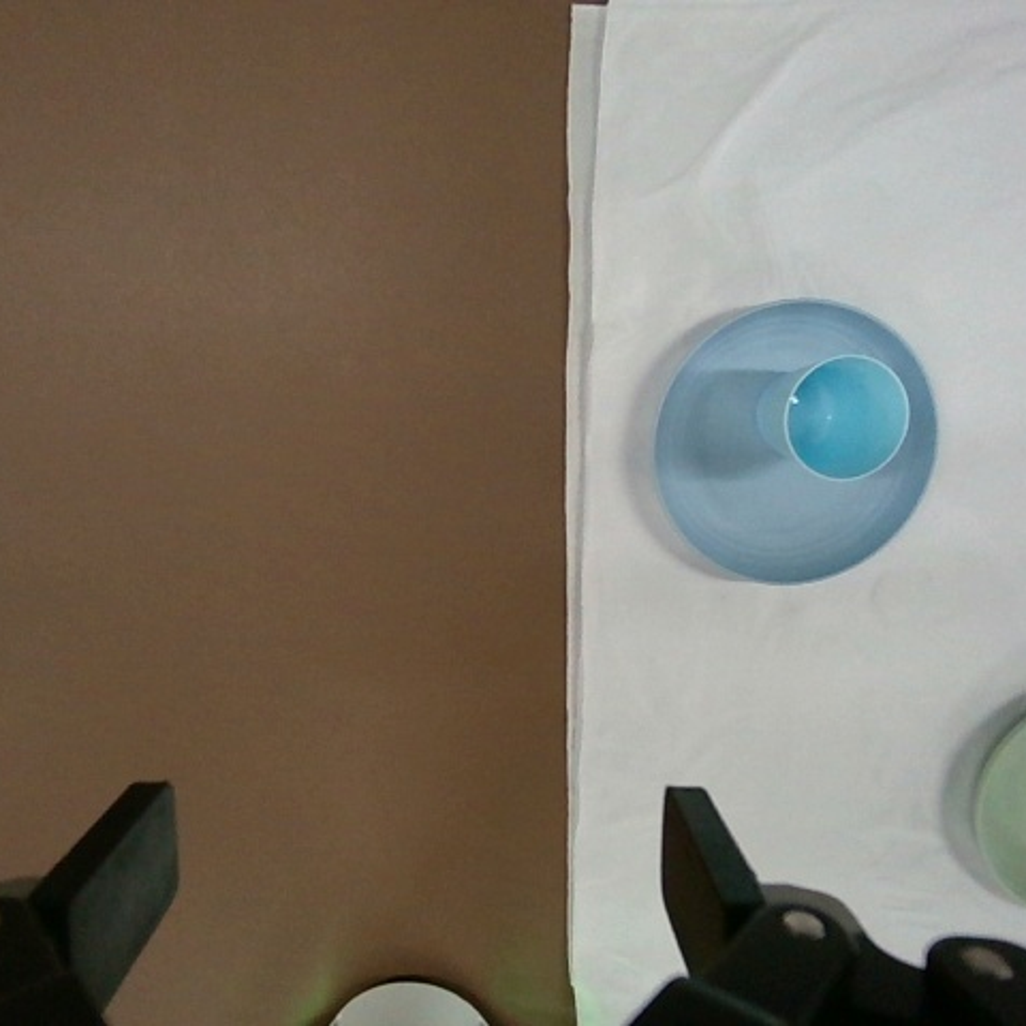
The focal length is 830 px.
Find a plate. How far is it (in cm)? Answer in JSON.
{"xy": [721, 473], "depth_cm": 59.1}
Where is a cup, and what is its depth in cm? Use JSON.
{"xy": [843, 417], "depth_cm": 54.7}
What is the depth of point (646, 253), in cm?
56.6
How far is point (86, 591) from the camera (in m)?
0.620
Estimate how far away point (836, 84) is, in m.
0.543
